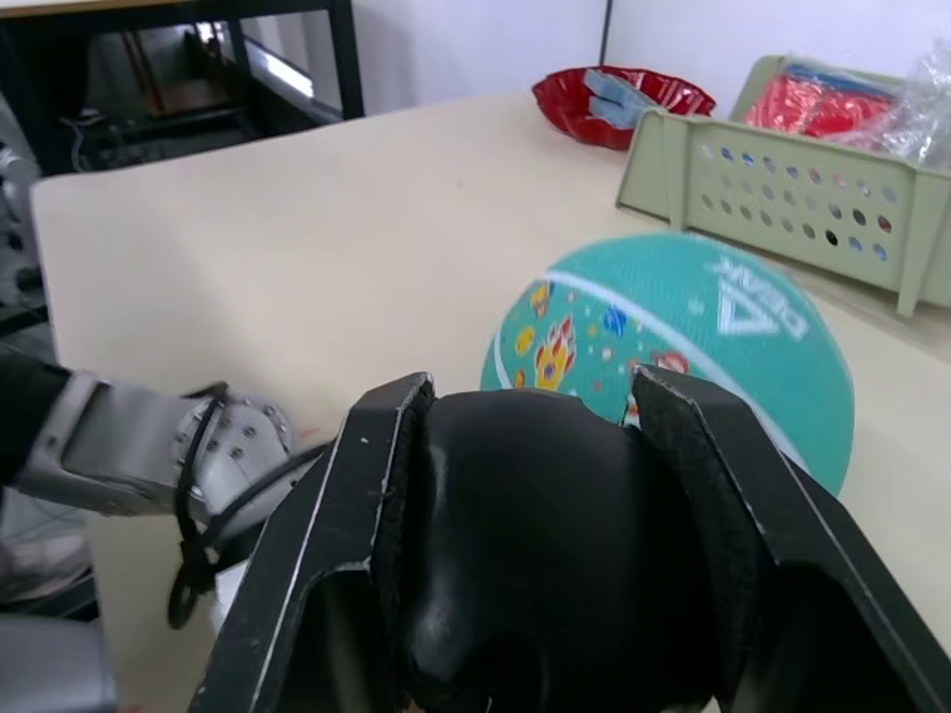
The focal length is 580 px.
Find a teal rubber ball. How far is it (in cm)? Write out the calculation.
Location: (672, 300)
Endpoints: (524, 292), (852, 390)
Apparent size = sqrt((852 - 524)^2 + (390 - 292)^2) = 342 px
True size: about 14.7 cm
Depth = focal length * true size / apparent size = 580 * 14.7 / 342 = 24.9 cm
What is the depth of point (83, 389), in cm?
26.8
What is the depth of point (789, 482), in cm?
6.2
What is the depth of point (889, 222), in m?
0.453
